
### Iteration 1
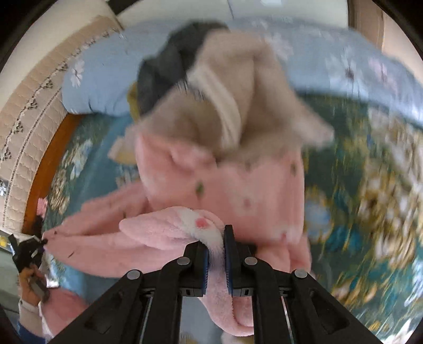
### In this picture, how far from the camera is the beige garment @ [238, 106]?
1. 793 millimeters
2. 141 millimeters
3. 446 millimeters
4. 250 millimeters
4

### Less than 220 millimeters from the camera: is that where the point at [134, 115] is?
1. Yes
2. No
2

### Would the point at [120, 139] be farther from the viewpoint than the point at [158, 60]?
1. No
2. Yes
2


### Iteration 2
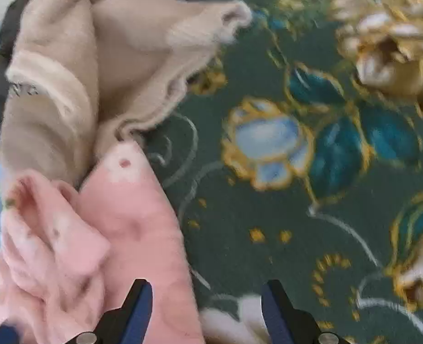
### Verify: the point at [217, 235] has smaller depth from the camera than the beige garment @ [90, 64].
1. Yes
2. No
1

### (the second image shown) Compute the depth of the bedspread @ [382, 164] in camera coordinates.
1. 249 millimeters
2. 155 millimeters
2

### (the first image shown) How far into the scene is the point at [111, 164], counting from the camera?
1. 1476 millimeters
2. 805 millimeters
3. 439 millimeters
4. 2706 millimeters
3

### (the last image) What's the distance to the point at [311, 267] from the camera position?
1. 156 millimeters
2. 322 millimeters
1

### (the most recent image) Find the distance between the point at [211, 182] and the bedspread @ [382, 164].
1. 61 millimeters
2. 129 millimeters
2

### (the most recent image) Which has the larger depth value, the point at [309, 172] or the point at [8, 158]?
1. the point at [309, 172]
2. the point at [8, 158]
2

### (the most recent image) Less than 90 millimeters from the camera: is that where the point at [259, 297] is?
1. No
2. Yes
1

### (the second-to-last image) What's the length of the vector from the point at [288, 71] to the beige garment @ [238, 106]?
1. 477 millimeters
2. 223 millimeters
2

